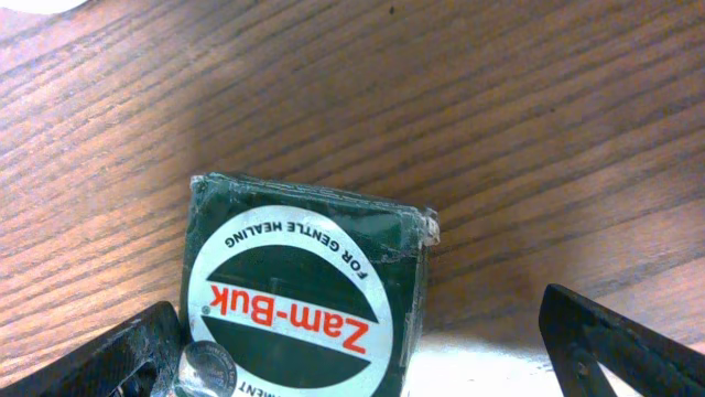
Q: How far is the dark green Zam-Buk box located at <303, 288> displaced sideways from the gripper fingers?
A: 1.1 centimeters left.
